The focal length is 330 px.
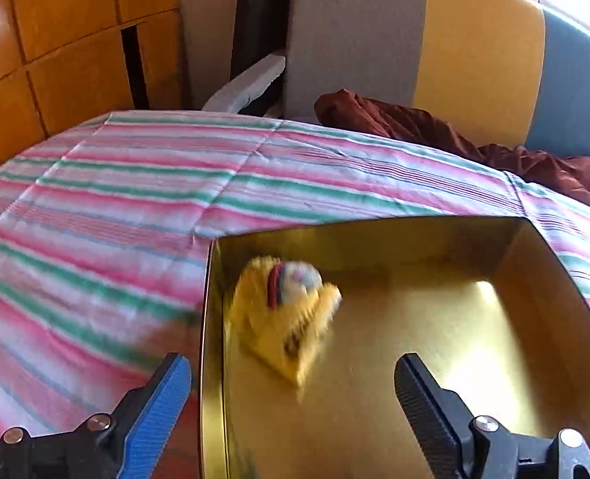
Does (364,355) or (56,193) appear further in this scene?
(56,193)

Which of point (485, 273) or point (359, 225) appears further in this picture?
point (485, 273)

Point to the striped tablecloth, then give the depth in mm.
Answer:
(86, 214), 320 mm

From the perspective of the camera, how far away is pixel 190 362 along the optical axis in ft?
0.670

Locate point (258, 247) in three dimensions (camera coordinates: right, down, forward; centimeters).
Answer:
(-2.6, 0.6, 22.9)

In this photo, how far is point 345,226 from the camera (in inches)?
9.04

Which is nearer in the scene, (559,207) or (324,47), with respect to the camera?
(559,207)

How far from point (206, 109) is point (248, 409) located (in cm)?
54.1

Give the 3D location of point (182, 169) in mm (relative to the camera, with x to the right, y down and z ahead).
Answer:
(-136, -87, 375)

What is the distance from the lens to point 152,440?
2.85 inches

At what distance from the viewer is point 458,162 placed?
0.402 metres

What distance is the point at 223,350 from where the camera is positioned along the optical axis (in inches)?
8.13

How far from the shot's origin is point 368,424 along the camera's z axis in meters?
0.174

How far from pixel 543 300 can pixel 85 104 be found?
3.377ft

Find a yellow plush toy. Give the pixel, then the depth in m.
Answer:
(285, 315), 0.186 m

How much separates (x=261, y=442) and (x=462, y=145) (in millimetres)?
504

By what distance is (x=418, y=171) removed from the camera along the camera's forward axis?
376mm

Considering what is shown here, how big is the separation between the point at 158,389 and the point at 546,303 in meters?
0.291

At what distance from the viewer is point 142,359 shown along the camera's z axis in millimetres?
203

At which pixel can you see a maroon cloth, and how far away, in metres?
[457, 135], 0.486 metres
